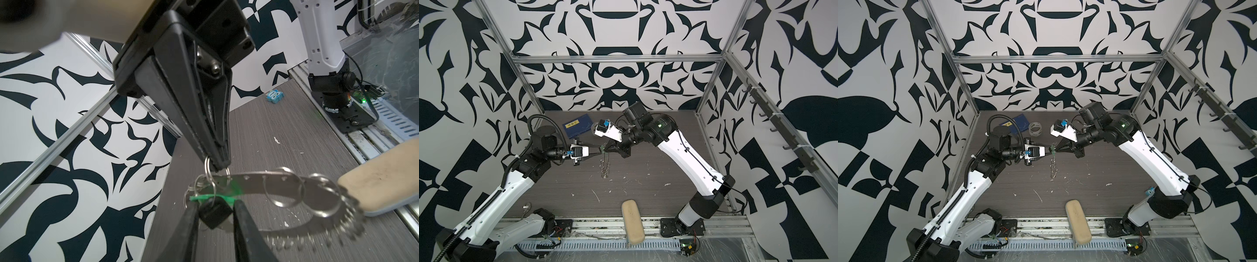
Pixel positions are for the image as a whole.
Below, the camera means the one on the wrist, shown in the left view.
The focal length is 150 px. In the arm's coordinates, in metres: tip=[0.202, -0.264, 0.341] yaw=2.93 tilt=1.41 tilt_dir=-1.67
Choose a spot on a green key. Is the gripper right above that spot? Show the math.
Green key: pixel (204, 198)
Where the gripper would land: (213, 209)
Gap right in the picture ≈ -0.001 m
Gap up in the picture ≈ 0.003 m
Picture right, in the arm's axes = (cos(yaw), sin(yaw)) = (cos(2.93), sin(2.93)) = (-0.978, 0.210)
Picture up, in the arm's axes = (-sin(yaw), cos(yaw)) = (-0.210, -0.978)
Move = gap right × picture right + gap up × picture up = -0.001 × (-0.978, 0.210) + 0.003 × (-0.210, -0.978) = (0.000, -0.003) m
New position = tip + move = (0.202, -0.264) + (0.000, -0.003) = (0.202, -0.267) m
Distance to move = √(0.000² + (-0.003)²) = 0.003 m
Lined up (within 0.02 m)? 0.003 < 0.02, so yes
